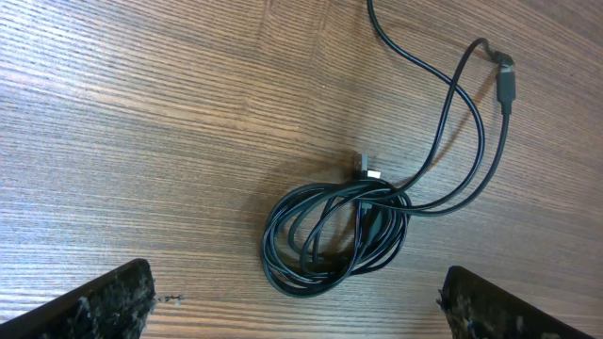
In camera coordinates, the coil located at 335,234 has a depth of 0.241 m.
In camera coordinates, the silver plug located at 366,169 has a depth of 0.233 m.
In camera coordinates, point 541,22 has a depth of 0.245 m.
In camera coordinates, point 495,278 has a depth of 0.308 m.
In camera coordinates, point 76,315 has a depth of 0.064 m.
In camera coordinates, point 351,260 has a depth of 0.230 m.
The coil located at 335,234 and the silver plug located at 366,169 are 0.056 m apart.
The 3D distance between point 351,260 and point 306,60 comes to 0.147 m.
